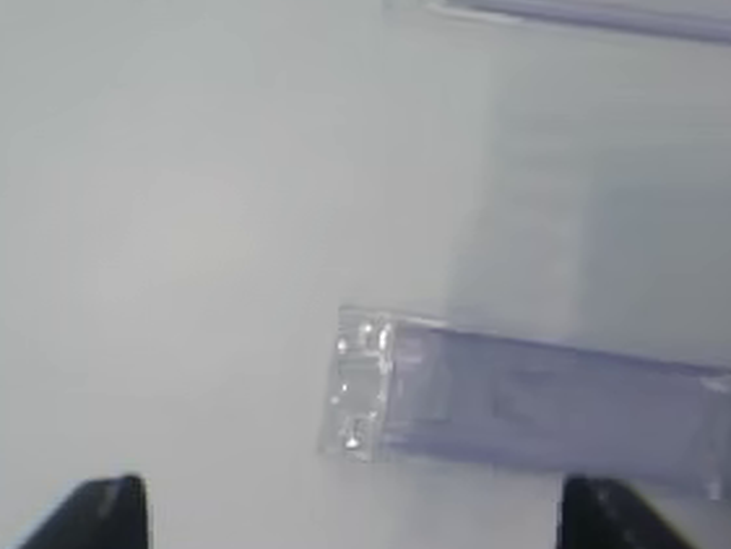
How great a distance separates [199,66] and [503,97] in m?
0.081

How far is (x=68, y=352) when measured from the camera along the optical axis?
33.9cm

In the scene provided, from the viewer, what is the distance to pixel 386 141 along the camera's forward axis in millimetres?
334

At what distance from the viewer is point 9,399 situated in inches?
13.39

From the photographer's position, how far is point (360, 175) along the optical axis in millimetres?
334

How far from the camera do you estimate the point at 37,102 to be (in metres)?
0.337

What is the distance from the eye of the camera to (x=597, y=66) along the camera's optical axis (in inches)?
13.02

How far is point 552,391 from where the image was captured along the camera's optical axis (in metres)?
0.334

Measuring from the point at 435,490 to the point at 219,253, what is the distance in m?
0.084

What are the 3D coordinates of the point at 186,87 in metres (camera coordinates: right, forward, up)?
(-0.048, 0.335, 0.050)

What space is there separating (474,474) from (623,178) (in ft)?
0.284

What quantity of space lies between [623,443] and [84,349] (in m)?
0.144

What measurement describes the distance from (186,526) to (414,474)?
62mm

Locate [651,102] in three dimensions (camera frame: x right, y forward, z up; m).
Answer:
(0.074, 0.331, 0.045)

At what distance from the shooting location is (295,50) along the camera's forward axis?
1.094 feet

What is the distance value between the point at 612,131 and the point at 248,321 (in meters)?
0.107

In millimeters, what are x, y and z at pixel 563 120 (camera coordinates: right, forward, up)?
(51, 332, 40)

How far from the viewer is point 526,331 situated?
334 mm
